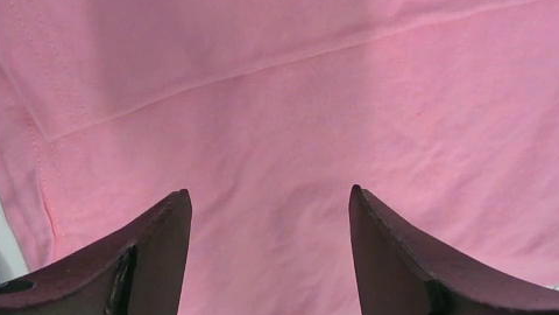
lateral gap to the pink cloth seen at column 263, row 37 (cm; use signs: + is left) ... 0.2
the pink cloth seen at column 263, row 37 distance along gripper axis (cm) ... 7.7
